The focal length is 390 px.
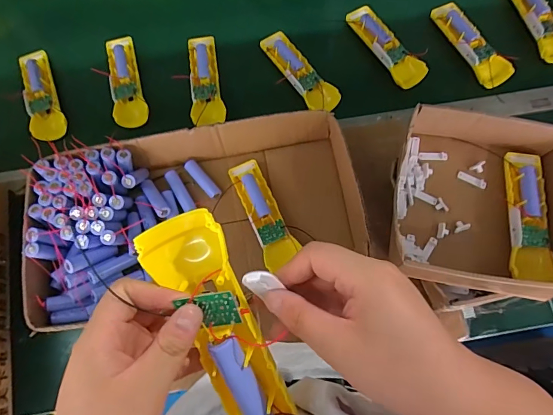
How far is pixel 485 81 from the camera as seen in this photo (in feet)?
1.983

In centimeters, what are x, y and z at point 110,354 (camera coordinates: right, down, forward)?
(-8.7, 7.7, 20.5)

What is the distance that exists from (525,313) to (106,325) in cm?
53.2

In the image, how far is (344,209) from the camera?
1.801ft

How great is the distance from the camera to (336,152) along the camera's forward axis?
1.879 ft

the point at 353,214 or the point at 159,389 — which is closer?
the point at 159,389

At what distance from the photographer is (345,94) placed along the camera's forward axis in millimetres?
835

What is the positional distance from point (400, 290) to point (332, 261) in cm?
3.7

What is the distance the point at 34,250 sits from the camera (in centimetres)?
47.3

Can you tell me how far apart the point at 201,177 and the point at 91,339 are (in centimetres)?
37.2

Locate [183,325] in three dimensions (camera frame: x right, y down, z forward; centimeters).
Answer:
(-5.2, 6.5, 21.7)

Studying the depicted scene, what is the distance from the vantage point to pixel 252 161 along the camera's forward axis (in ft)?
1.855

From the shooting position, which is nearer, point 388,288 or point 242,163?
point 388,288

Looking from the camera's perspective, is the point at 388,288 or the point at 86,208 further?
the point at 86,208

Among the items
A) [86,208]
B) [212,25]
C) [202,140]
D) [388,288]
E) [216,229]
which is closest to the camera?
[388,288]

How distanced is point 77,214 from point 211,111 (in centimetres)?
23.7

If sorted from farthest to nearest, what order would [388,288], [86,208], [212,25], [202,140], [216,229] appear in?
1. [212,25]
2. [202,140]
3. [86,208]
4. [216,229]
5. [388,288]

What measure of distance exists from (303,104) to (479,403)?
1.586 ft

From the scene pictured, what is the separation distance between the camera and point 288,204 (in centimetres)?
55.8

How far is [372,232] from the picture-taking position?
0.556 meters

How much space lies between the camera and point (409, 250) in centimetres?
47.5

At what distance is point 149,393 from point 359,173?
460mm

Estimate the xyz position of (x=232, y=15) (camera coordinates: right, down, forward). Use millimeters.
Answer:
(-106, -465, 948)
